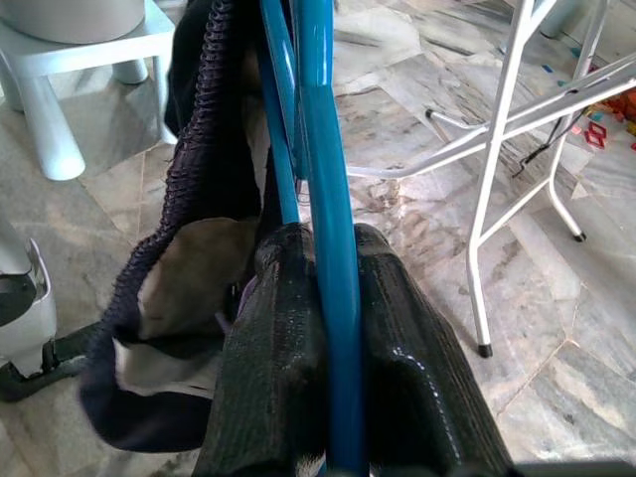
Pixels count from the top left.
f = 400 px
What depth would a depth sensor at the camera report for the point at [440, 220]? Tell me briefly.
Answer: The point at [440, 220] sits about 110.0 cm away.
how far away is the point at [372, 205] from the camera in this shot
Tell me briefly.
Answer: Around 107.0 cm.
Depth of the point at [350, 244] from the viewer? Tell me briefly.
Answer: The camera is 6.5 cm from the point at [350, 244].
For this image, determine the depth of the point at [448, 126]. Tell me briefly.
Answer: I'd estimate 134.6 cm.
